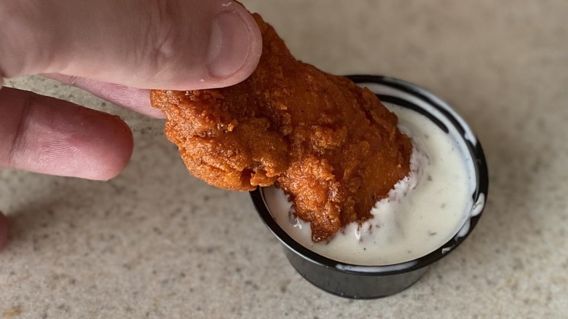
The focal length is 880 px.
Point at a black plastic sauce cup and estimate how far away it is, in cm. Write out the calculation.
Location: (397, 272)
Endpoints: (331, 291), (451, 110)
Apparent size = √((451 − 331)² + (291 − 110)²) = 217 px
True size ≈ 5.8 cm
Distance = focal length × true size / apparent size = 880 × 5.8 / 217 = 23.5 cm
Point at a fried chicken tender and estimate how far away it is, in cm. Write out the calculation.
Location: (290, 138)
Endpoints: (151, 97), (408, 171)
Apparent size = √((408 − 151)² + (171 − 97)²) = 267 px
True size ≈ 6.7 cm
Distance = focal length × true size / apparent size = 880 × 6.7 / 267 = 22.1 cm
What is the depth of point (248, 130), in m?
0.213
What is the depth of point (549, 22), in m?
0.313
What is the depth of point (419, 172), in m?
0.238
